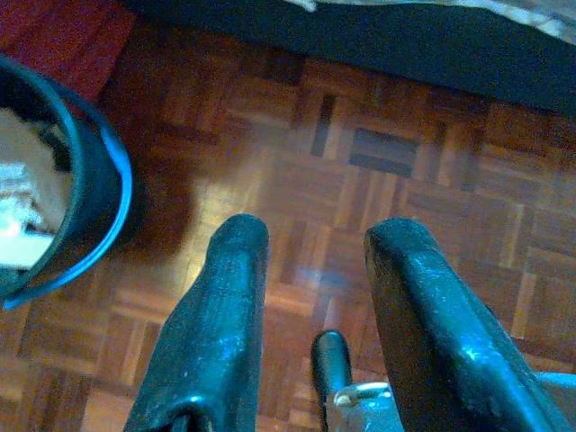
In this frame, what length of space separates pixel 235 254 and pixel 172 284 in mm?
657

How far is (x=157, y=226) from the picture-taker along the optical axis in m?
0.694

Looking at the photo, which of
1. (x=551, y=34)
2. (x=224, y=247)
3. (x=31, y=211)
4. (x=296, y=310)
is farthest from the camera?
(x=296, y=310)

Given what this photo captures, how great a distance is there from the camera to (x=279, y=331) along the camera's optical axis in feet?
2.234

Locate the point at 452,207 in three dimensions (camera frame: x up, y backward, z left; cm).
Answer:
(1.2, -71.6, -31.8)

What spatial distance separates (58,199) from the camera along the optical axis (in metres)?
0.523

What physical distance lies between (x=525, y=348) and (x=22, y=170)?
93.5 cm

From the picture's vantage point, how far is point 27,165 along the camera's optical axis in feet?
1.764

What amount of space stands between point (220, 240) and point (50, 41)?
65.6cm

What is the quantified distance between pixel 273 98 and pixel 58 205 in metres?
0.423

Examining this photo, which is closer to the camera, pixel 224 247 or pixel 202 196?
pixel 224 247

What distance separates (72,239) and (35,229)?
17.8 centimetres

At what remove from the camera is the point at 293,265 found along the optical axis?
69.5cm

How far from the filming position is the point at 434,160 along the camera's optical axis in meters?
0.722

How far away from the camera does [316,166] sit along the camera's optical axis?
2.344 ft

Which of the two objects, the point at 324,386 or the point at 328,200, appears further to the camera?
the point at 328,200

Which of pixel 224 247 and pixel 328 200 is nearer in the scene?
pixel 224 247

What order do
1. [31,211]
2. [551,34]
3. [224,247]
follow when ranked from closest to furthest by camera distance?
1. [224,247]
2. [551,34]
3. [31,211]

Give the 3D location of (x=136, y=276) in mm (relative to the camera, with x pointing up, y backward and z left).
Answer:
(-119, -683, 294)

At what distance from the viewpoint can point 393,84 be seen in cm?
72.9

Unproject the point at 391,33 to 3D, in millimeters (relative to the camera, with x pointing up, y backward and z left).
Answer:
(281, -562, -155)

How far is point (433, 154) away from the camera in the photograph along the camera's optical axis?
72.2 centimetres

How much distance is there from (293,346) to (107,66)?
0.633m
